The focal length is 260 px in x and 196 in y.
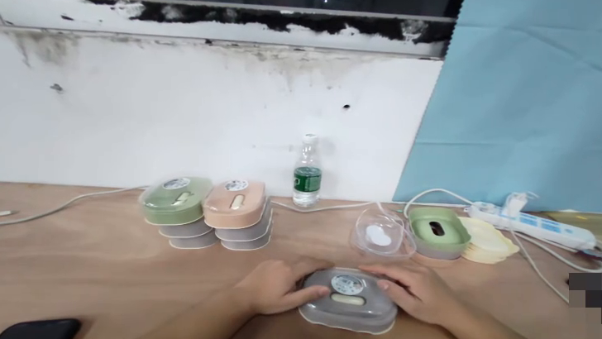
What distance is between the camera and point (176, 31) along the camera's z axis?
0.533m

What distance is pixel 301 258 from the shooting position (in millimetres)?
373

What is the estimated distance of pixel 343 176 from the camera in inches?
25.02

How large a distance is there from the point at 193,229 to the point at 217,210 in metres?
0.079

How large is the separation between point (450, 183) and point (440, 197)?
5.4 cm

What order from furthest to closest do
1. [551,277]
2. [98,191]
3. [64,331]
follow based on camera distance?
[98,191], [551,277], [64,331]

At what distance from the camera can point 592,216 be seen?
0.633m

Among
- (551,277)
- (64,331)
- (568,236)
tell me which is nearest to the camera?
(64,331)

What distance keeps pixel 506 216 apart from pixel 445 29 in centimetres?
51.7

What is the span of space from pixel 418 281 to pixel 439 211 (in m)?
0.252

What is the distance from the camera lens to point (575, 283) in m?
0.404

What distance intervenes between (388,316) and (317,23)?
627 millimetres

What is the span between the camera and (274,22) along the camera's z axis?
511 mm

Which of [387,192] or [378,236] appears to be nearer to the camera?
[378,236]

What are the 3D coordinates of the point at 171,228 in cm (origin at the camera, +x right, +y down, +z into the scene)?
(-21.7, 13.5, 44.5)

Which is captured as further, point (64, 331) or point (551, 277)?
point (551, 277)

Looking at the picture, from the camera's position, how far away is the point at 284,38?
52.5 cm

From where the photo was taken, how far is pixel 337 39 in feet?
1.705

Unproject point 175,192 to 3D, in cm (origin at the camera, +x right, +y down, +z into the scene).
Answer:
(-22.2, 5.8, 47.7)

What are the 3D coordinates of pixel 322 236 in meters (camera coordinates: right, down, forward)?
(0.045, 0.181, 0.510)

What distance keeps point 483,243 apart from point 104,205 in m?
0.802

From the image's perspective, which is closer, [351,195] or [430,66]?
[430,66]

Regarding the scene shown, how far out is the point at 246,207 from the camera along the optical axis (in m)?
0.428
